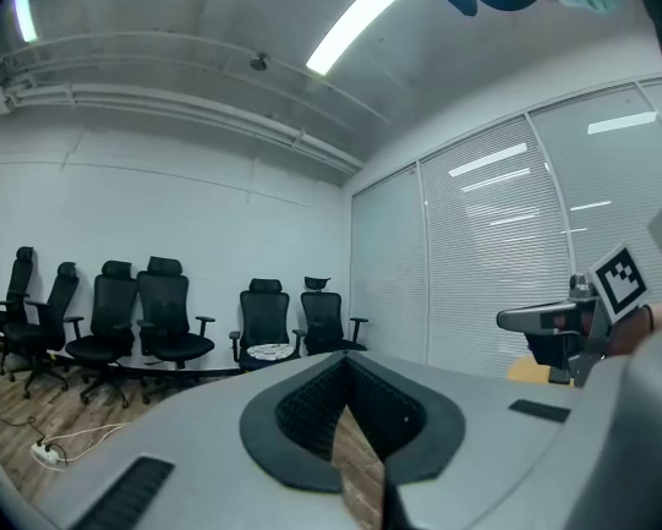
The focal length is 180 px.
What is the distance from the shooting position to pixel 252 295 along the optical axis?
1843 millimetres

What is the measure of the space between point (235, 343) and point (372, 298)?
144.4 centimetres

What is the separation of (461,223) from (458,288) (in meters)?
0.528

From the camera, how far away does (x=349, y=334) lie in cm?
229.7

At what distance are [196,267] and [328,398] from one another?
210.0cm

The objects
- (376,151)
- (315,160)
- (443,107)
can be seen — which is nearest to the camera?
(443,107)

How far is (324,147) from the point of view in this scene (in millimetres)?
2003

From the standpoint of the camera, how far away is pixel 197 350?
3.935 feet

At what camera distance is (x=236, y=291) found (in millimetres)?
1879

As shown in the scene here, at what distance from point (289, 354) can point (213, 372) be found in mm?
990

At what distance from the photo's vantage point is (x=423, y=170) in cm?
158.2

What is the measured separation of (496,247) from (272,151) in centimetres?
271.1

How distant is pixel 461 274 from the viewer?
125.5 centimetres

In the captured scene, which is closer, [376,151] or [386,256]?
[386,256]

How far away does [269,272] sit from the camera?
2.103m

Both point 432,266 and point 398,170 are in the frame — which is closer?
point 432,266

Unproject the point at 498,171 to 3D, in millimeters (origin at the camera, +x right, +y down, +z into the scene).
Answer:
(1273, -712, 1008)

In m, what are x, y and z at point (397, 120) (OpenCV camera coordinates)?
(0.811, -1.821, 1.880)

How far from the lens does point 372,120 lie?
7.437 ft

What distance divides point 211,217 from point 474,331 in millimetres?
2646

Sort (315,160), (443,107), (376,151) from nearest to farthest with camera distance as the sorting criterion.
(443,107) < (376,151) < (315,160)

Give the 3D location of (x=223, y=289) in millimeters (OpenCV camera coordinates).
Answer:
(-1135, 260, 1807)
